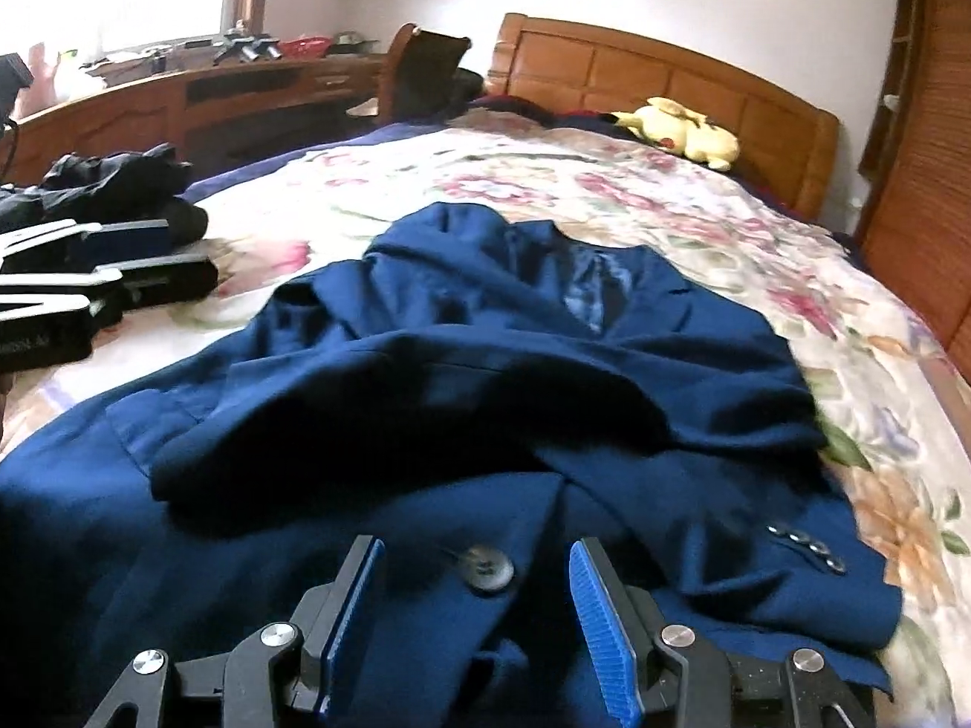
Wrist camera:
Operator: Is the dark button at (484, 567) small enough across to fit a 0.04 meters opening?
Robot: yes
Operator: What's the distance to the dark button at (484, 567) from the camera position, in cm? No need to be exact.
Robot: about 16 centimeters
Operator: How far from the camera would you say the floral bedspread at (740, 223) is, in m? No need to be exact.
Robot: about 0.93 meters
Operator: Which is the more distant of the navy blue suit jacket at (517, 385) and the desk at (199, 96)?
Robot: the desk
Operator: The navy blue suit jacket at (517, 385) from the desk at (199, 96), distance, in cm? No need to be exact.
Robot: about 144 centimeters
